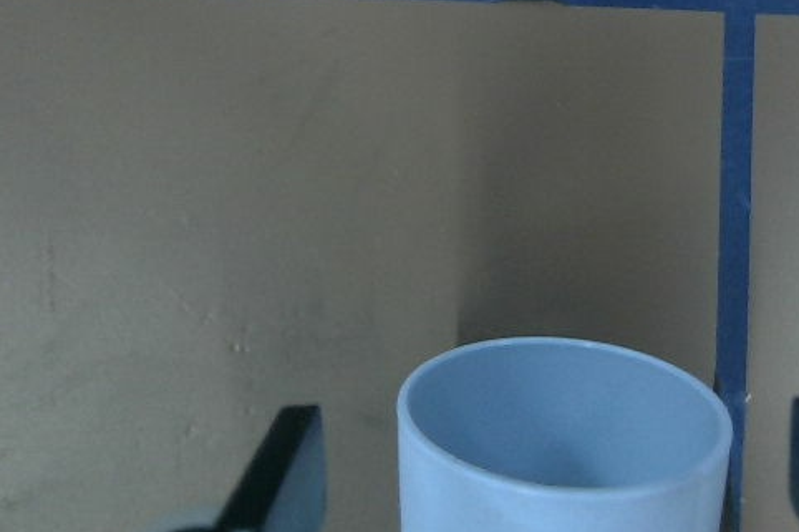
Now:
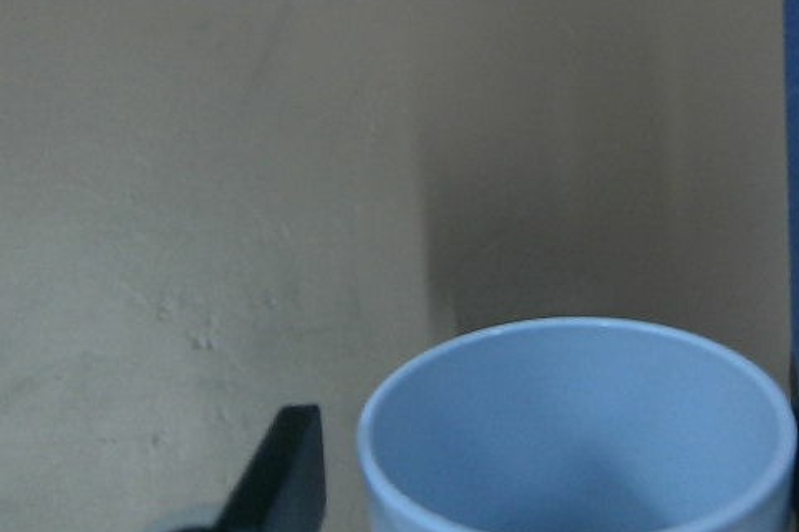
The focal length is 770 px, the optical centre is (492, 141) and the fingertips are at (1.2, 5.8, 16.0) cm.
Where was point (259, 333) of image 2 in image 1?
[286, 340]
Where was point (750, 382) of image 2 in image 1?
[694, 392]
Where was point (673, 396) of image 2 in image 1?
[627, 403]
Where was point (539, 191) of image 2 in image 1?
[525, 233]
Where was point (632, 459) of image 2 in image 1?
[592, 453]
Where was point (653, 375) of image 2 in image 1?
[613, 384]
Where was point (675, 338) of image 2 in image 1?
[631, 357]
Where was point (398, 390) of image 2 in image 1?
[422, 380]
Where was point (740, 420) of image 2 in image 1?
[678, 421]
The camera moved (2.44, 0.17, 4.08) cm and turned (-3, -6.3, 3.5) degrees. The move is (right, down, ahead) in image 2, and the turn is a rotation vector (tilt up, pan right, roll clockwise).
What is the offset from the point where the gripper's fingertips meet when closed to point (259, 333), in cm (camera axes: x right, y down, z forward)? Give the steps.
Match in image 1: (286, 340)
Lens distortion: small
Corrected for the turn = (286, 340) rotated by (3, 6.3, -3.5) degrees = (387, 303)
Disparity in x = 387 − 259 = 128 px
Pixels from centre = 387 − 492 = -105 px
Depth = (focal length × move right − pixels from centre × move ahead) ÷ disparity = (770 × 2.44 − (-105) × 4.08) ÷ 128 = (1878.8 − (-428.4)) ÷ 128 = 2307.2 ÷ 128 = 18.0 cm
Right of the camera = (x − centre x) × depth ÷ focal length = (259 − 492) × 18.0 ÷ 770 = -5.4 cm
Down from the camera = (y − centre y) × depth ÷ focal length = (333 − 141) × 18.0 ÷ 770 = 4.5 cm
Offset = (right, down, depth) − fingertips = (-5.4, 4.5, 18.0) − (1.2, 5.8, 16.0) = (-6.6, -1.3, 2.0) cm
Is that point where the fingertips would close? no
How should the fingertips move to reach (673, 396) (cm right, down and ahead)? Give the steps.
Match in image 1: (627, 403)
Lens distortion: small
Corrected for the turn = (627, 403) rotated by (3, 6.3, -3.5) degrees = (728, 354)
Disparity in x = 728 − 673 = 55 px
Pixels from centre = 728 − 492 = 236 px
Depth = (focal length × move right − pixels from centre × move ahead) ÷ disparity = (770 × 2.44 − 236 × 4.08) ÷ 55 = (1878.8 − 962.88) ÷ 55 = 915.92 ÷ 55 = 16.7 cm
Right of the camera = (x − centre x) × depth ÷ focal length = (673 − 492) × 16.7 ÷ 770 = 3.9 cm
Down from the camera = (y − centre y) × depth ÷ focal length = (396 − 141) × 16.7 ÷ 770 = 5.5 cm
Offset = (right, down, depth) − fingertips = (3.9, 5.5, 16.7) − (1.2, 5.8, 16.0) = (2.7, -0.3, 0.7) cm
Is that point where the fingertips would close? maybe
